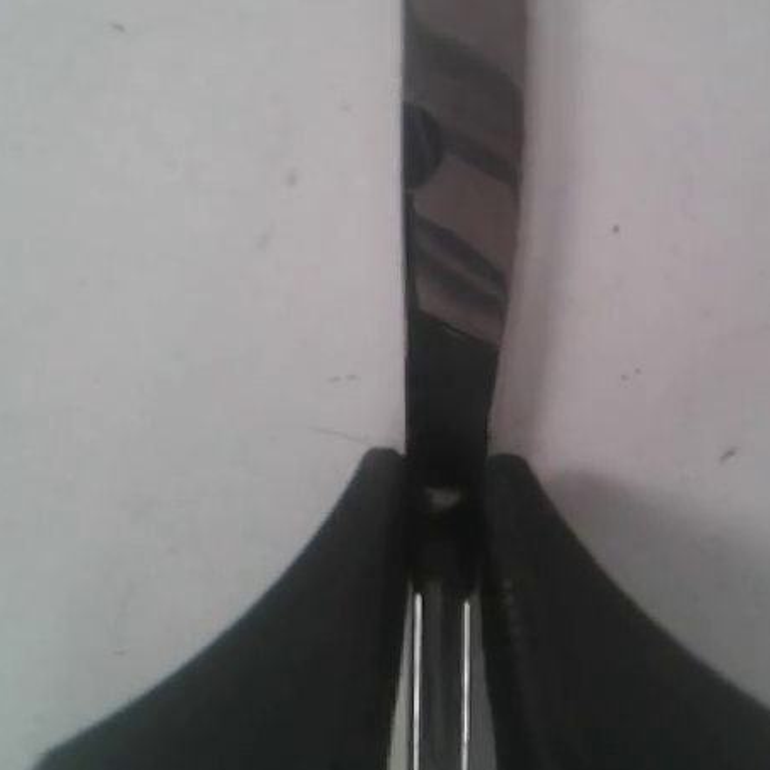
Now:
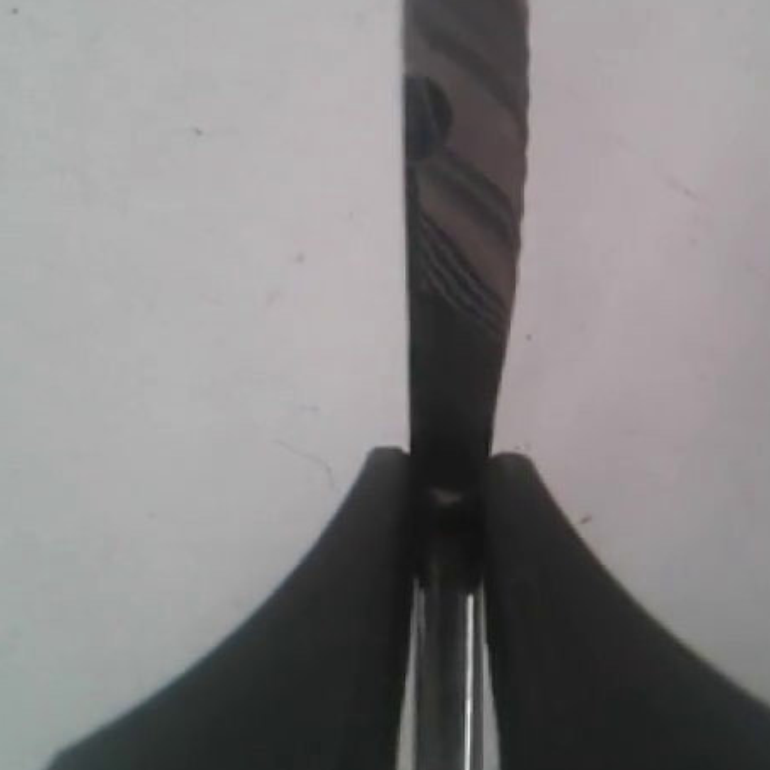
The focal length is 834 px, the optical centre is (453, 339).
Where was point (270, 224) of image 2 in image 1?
[120, 39]
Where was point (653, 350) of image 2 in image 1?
[740, 109]
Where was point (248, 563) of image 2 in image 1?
[223, 538]
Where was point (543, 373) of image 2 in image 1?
[583, 182]
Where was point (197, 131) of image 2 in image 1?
out of view
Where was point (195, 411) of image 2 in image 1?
[89, 344]
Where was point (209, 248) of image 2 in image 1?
[39, 96]
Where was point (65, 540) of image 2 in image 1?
out of view
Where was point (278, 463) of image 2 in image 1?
[229, 393]
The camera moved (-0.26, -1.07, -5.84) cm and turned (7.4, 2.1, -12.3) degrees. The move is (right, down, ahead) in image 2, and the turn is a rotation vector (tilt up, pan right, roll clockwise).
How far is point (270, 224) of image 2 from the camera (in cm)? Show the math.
Same point in image 1: (120, 39)
Lens distortion: small
With the camera's turn undone = (120, 39) rotated by (-7.4, -2.1, 12.3) degrees = (158, 88)
Shift in y = 88 − 224 = -136 px
Pixels from centre = 88 − 339 = -251 px
Depth = (focal length × move down − pixels from centre × move ahead) ÷ shift = (834 × (-1.07) − (-251) × (-5.84)) ÷ (-136) = (-892.38 − 1465.84) ÷ (-136) = -2358.22 ÷ (-136) = 17.3 cm
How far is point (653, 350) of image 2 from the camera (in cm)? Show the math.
Same point in image 1: (740, 109)
Lens distortion: small
With the camera's turn undone = (740, 109) rotated by (-7.4, -2.1, 12.3) degrees = (730, 283)
Shift in x = 730 − 653 = 77 px
Pixels from centre = 730 − 453 = 277 px
Depth = (focal length × move right − pixels from centre × move ahead) ÷ shift = (834 × (-0.26) − 277 × (-5.84)) ÷ 77 = (-216.84 − (-1617.68)) ÷ 77 = 1400.84 ÷ 77 = 18.2 cm
